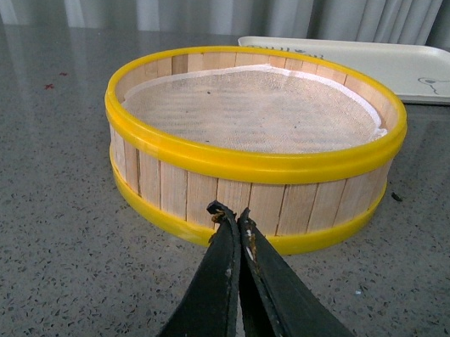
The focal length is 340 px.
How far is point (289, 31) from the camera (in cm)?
70.6
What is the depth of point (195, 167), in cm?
17.7
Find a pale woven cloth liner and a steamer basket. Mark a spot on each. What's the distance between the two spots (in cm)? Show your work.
Pale woven cloth liner: at (265, 109), depth ≈ 31.2 cm
Steamer basket: at (308, 200), depth ≈ 18.2 cm
Gap across the image ≈ 6.8 cm
Depth gap = 31.2 - 18.2 = 13.0 cm
Straight-line distance = √(gap across the image² + depth gap²) = √(6.8² + 13.0²) = 14.7 cm
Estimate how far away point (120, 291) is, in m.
0.175
